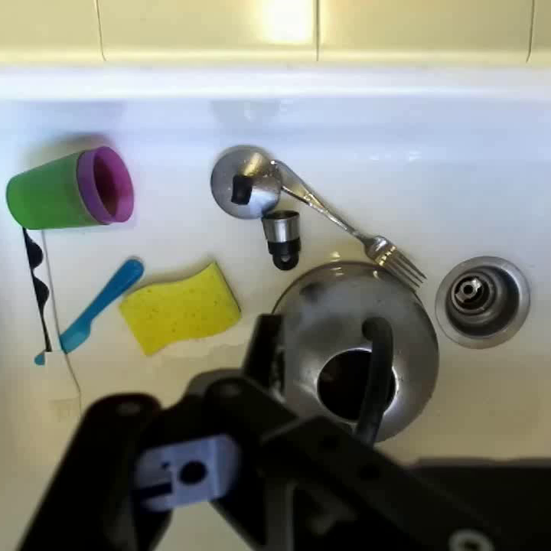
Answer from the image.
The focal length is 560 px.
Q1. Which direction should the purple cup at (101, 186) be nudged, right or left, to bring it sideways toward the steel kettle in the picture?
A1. right

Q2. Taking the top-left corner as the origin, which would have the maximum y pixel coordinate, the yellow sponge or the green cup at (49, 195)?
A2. the yellow sponge

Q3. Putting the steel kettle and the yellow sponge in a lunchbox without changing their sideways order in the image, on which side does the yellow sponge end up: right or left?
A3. left

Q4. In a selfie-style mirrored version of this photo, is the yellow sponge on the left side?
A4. no

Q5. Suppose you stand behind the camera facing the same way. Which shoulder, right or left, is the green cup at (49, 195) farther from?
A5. right

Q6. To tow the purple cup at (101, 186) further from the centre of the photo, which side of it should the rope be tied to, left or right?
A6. left

